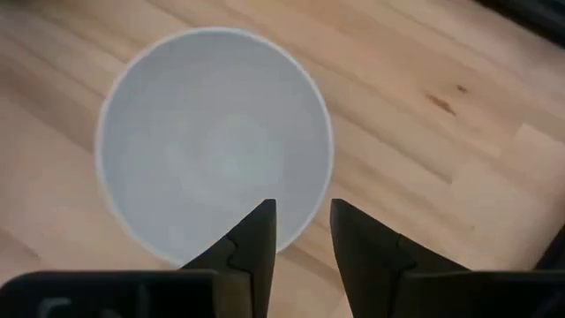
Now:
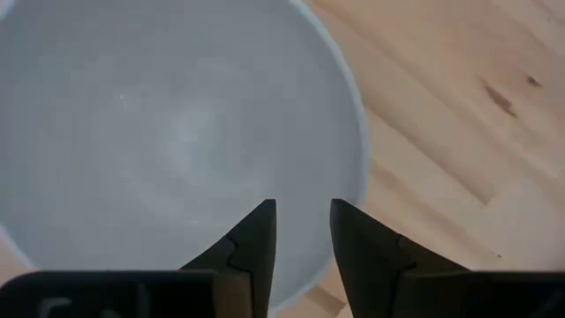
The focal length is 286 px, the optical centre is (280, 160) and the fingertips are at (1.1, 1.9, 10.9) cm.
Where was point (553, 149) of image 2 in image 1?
[491, 135]
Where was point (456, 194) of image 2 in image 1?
[423, 177]
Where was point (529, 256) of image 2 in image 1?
[499, 226]
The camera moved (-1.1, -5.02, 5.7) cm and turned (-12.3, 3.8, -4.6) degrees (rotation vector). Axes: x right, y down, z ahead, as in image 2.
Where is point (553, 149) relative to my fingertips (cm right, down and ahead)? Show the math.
Same point in image 1: (491, 135)
Lens distortion: small
Without the rotation = (491, 135) rotated by (12.3, -3.8, 4.6) degrees = (474, 90)
Shift in x = 474 - 553 = -79 px
Pixels from centre = 474 - 280 = 194 px
Depth = (focal length × move right - pixels from centre × move ahead) / shift = (286 × (-1.1) - 194 × 5.7) / (-79) = (-314.6 - 1105.8) / (-79) = -1420.4 / (-79) = 18.0 cm
Right of the camera ≈ 17.5 cm
Down from the camera ≈ -0.7 cm
Offset = (right, down, depth) - fingertips = (17.5, -0.7, 18.0) - (1.1, 1.9, 10.9) = (16.4, -2.6, 7.1) cm
Is that point where the fingertips would close? no
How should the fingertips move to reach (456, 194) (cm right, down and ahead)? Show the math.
Same point in image 1: (423, 177)
Lens distortion: small
Without the rotation = (423, 177) rotated by (12.3, -3.8, 4.6) degrees = (401, 126)
Shift in y = 126 - 194 = -68 px
Pixels from centre = 126 - 160 = -34 px
Depth = (focal length × move down - pixels from centre × move ahead) / shift = (286 × (-5.02) - (-34) × 5.7) / (-68) = (-1435.72 - (-193.8)) / (-68) = -1241.92 / (-68) = 18.3 cm
Right of the camera ≈ 11.4 cm
Down from the camera ≈ 2.2 cm
Offset = (right, down, depth) - fingertips = (11.4, 2.2, 18.3) - (1.1, 1.9, 10.9) = (10.3, 0.3, 7.4) cm
Is that point where the fingertips would close? no
